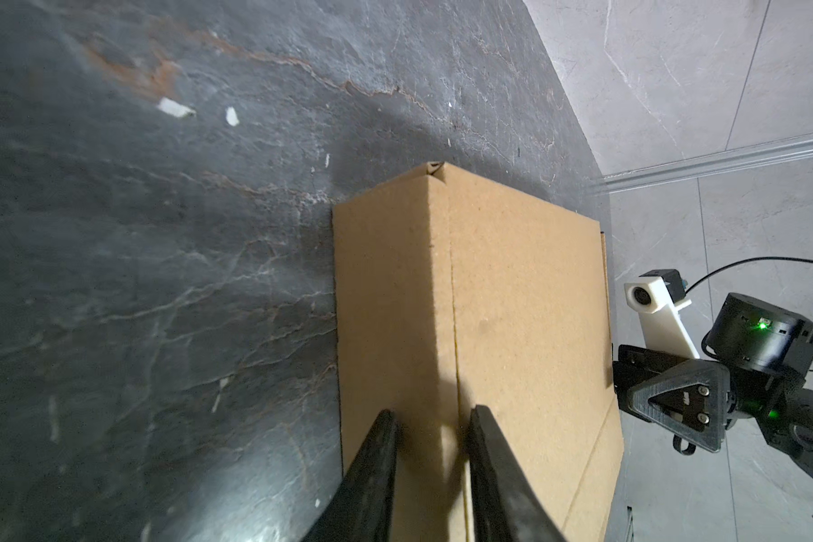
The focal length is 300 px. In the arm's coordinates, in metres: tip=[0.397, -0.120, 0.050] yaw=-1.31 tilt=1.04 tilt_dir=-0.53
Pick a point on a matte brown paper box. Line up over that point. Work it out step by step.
Matte brown paper box: pixel (471, 268)
Where the gripper would land: (430, 432)
Error right in the picture ≈ 0.007 m
Error up in the picture ≈ 0.048 m
Picture right, in the arm's axes = (cos(yaw), sin(yaw)) = (cos(-1.31), sin(-1.31)) = (0.258, -0.966)
Picture up, in the arm's axes = (-sin(yaw), cos(yaw)) = (0.966, 0.258)
Move = error right × picture right + error up × picture up = 0.007 × (0.258, -0.966) + 0.048 × (0.966, 0.258) = (0.048, 0.006) m
Goal = tip + move = (0.397, -0.120) + (0.048, 0.006) = (0.445, -0.114) m
Length of the move = √(0.048² + 0.006²) = 0.048 m
Lined up already (within 0.02 m)? 0.048 ≥ 0.02, so no
